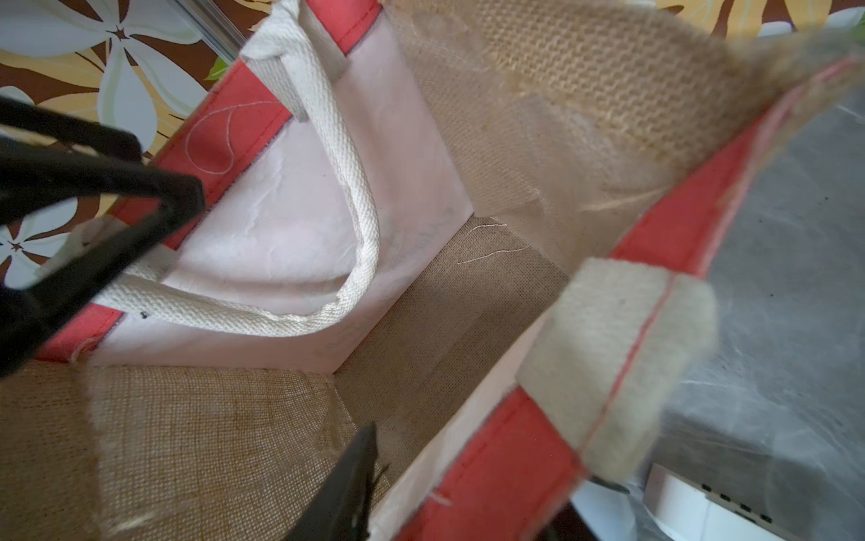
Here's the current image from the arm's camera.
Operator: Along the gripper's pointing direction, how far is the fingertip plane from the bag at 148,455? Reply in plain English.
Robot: Roughly 4.4 centimetres ahead of the tips.
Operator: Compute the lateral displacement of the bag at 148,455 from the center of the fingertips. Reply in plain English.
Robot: 15.8 centimetres left or so.
